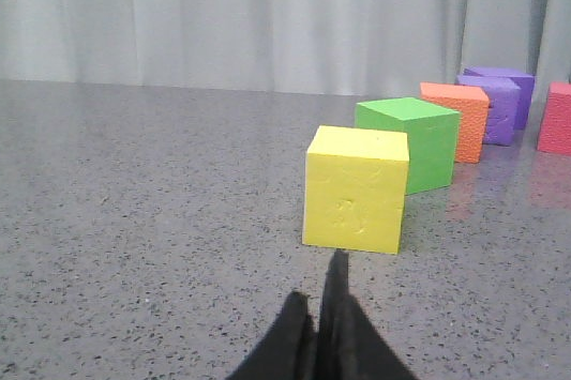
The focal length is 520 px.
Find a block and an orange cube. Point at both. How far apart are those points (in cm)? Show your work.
Block: pixel (358, 166), depth ≈ 30.6 cm
Orange cube: pixel (469, 101), depth ≈ 47.4 cm
Gap across the image ≈ 13.2 cm
Depth gap = 47.4 − 30.6 = 16.8 cm
Total distance = √(gap across the image² + depth gap²) = √(13.2² + 16.8²) = 21.4 cm
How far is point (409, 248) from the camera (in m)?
0.335
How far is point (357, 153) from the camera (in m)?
0.309
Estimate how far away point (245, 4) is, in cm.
70.1
